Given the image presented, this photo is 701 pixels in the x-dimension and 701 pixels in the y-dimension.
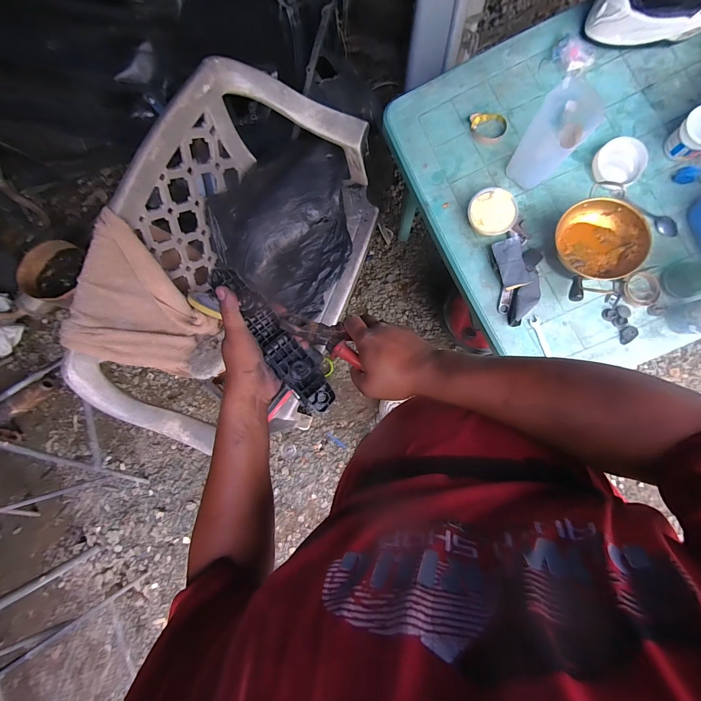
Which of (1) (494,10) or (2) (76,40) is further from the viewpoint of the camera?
(1) (494,10)

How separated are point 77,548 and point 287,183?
6.269 feet

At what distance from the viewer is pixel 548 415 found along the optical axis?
30.0cm

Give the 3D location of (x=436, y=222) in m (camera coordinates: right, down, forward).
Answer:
(0.223, -0.332, 0.819)

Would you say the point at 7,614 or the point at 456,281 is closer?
the point at 456,281

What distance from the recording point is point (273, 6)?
0.986 m

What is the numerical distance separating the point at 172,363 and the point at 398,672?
106.5 cm

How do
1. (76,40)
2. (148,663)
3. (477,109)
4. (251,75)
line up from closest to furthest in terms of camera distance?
(148,663) → (477,109) → (251,75) → (76,40)

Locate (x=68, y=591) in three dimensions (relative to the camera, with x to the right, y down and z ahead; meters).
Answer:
(-1.317, 1.125, 1.480)

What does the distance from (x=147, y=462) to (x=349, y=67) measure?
1.979 m

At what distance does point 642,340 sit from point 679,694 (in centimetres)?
85.1

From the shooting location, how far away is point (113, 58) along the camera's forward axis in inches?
46.37

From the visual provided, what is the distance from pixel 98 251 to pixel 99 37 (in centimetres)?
95.7

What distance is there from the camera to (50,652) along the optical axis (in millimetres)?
1408

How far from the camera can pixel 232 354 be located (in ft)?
1.259

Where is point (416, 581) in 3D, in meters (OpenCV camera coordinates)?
(0.041, 0.145, 0.198)

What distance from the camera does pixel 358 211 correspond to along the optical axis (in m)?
1.136

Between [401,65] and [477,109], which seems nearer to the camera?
[477,109]

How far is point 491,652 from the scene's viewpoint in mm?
164

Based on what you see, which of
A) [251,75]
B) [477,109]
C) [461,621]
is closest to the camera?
[461,621]

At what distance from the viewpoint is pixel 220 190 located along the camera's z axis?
3.320ft

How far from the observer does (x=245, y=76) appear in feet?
2.938

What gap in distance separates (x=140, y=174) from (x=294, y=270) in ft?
1.590
